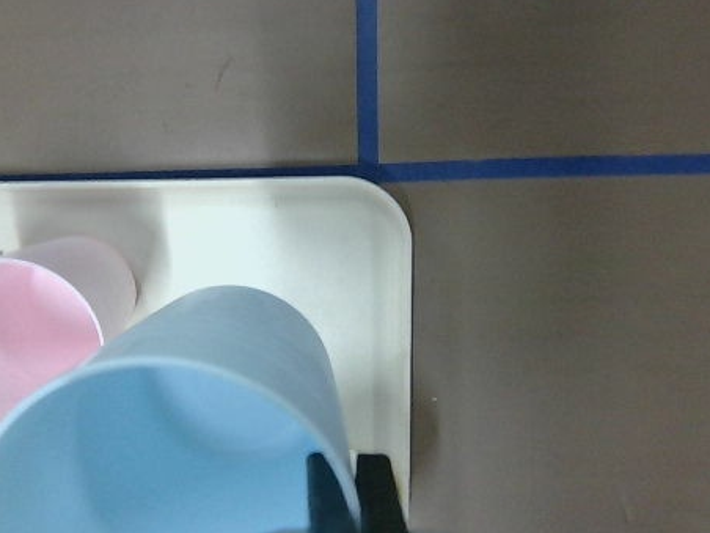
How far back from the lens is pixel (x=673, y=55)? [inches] It's roughly 14.9 inches from the lens.
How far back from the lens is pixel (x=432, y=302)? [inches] It's roughly 16.4 inches from the lens.
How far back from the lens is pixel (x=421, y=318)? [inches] It's roughly 16.5 inches from the lens.
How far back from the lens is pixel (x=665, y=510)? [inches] It's roughly 18.0 inches from the lens.
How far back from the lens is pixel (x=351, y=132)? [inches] It's roughly 15.3 inches from the lens.
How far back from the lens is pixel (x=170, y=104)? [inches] It's roughly 15.1 inches from the lens.
